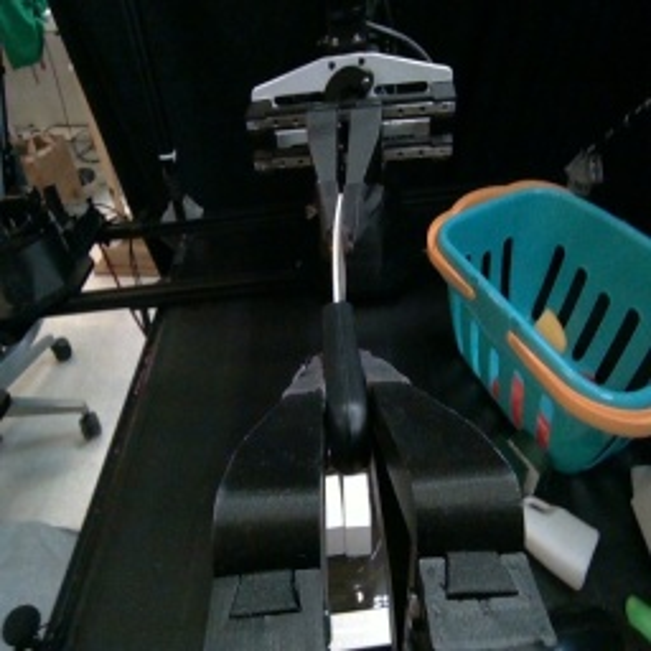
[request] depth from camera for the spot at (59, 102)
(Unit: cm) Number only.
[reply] 202.6
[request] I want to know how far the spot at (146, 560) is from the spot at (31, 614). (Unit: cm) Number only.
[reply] 8.5
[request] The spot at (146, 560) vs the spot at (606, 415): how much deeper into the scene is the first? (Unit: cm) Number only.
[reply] 7.6
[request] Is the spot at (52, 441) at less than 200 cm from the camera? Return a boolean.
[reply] true
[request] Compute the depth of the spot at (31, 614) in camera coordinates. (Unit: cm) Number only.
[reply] 31.9
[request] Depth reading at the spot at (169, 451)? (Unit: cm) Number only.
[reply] 43.5
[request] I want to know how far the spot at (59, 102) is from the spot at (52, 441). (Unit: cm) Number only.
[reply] 144.7
